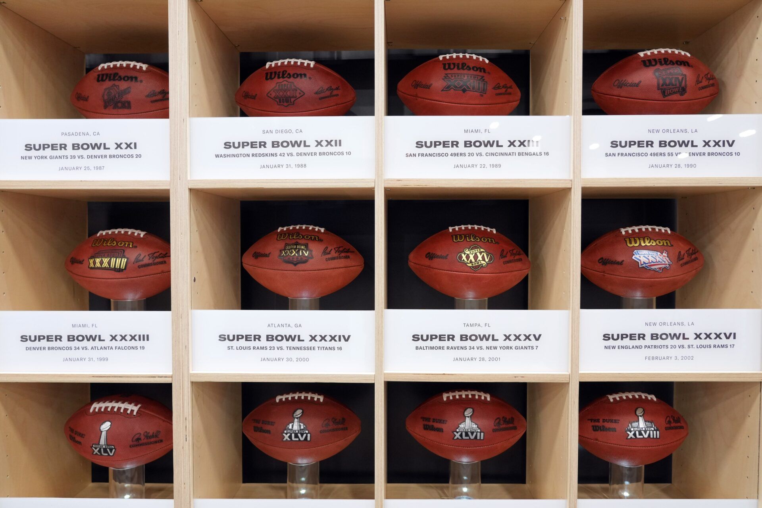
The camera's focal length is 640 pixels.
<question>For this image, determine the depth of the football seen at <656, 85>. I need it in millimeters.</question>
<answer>1421mm</answer>
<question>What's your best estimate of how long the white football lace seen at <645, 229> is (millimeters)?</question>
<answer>112mm</answer>
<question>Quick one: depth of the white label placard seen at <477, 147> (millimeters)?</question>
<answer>1376mm</answer>
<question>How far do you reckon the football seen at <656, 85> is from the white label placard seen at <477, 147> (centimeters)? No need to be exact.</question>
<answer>43cm</answer>
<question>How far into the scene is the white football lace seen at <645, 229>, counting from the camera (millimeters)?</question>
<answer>1444mm</answer>
